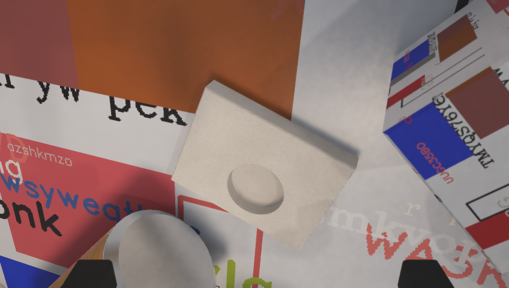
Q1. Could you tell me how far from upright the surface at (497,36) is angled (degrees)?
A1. Roughly 0 deg

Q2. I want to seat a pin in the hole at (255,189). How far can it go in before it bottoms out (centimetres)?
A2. Roughly 0.5cm

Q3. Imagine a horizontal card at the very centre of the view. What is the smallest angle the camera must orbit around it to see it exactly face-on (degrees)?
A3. Roughly 33 deg

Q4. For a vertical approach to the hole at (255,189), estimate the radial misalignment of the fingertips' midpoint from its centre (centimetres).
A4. Roughly 1.8cm

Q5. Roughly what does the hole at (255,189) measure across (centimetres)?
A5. Roughly 2.3cm

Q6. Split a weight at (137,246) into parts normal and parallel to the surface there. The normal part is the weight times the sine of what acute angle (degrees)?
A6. Roughly 0 deg

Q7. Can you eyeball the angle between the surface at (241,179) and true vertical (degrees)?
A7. Roughly 90 deg

